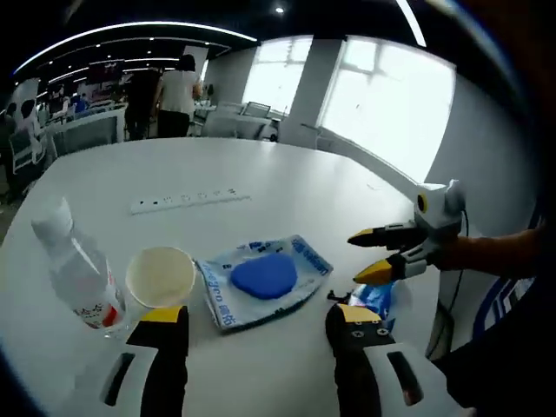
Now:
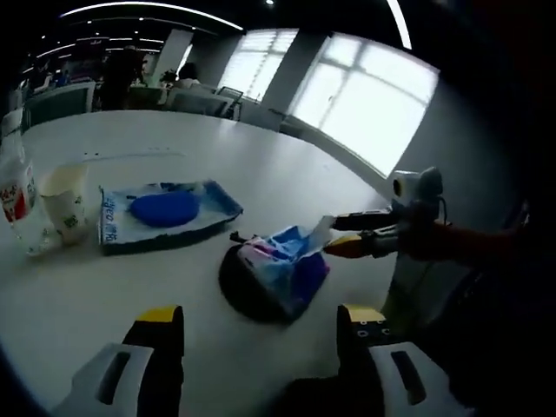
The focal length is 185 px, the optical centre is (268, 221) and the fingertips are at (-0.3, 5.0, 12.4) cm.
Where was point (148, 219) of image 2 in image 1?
[256, 291]
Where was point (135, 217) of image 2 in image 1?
[241, 290]
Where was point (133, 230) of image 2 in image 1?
[246, 307]
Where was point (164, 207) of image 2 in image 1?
[266, 275]
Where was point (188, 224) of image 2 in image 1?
[293, 291]
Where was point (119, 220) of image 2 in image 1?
[227, 297]
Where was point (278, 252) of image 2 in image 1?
[369, 306]
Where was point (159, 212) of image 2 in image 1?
[264, 282]
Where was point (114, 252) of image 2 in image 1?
[231, 331]
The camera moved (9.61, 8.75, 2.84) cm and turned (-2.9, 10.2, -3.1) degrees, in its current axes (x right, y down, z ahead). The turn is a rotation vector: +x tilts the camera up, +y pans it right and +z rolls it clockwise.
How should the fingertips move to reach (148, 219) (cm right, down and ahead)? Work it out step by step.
In image 1: (256, 291)
Lens distortion: too large to triangulate
Estimated depth ≈ 20.9 cm
Right of the camera ≈ -15.8 cm
Down from the camera ≈ -0.2 cm
From the fingertips = (right, down, depth) − fingertips = (-15.8, -0.2, 20.9) − (-0.3, 5.0, 12.4) = (-15.5, -5.2, 8.5) cm
Between the fingers? no
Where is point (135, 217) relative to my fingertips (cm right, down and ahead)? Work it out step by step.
In image 1: (241, 290)
Lens distortion: too large to triangulate
Estimated depth ≈ 20.7 cm
Right of the camera ≈ -18.2 cm
Down from the camera ≈ -0.5 cm
From the fingertips = (right, down, depth) − fingertips = (-18.2, -0.5, 20.7) − (-0.3, 5.0, 12.4) = (-17.9, -5.5, 8.3) cm
Between the fingers? no
